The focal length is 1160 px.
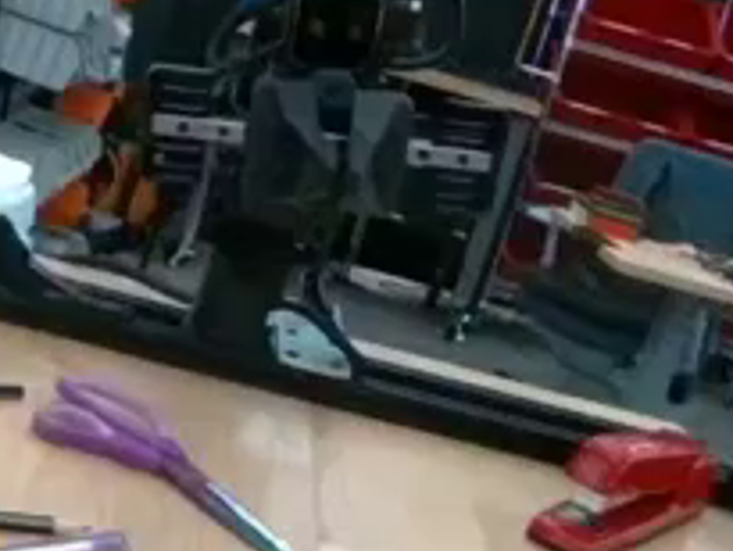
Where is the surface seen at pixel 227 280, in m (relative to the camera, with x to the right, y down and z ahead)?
(-0.091, 0.004, 0.745)

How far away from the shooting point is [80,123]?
2890 mm

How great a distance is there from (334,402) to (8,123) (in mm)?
2205

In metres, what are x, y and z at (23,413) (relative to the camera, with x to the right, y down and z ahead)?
(-0.183, 0.072, 0.597)

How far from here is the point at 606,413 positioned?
2.952 feet

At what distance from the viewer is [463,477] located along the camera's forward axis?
2.295 ft

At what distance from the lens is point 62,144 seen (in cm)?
288.1

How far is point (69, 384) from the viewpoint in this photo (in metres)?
0.626

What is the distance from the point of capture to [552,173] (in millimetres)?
4395

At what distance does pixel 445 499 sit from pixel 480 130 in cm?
20.6

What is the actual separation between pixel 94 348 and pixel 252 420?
0.118 metres

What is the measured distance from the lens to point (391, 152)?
575 mm

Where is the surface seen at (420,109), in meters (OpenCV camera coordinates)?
(0.025, -0.084, 0.611)

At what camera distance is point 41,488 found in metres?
0.516

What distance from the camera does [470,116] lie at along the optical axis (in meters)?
0.604

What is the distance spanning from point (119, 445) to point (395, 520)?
150 mm

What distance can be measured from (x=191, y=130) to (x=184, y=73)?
0.028 m
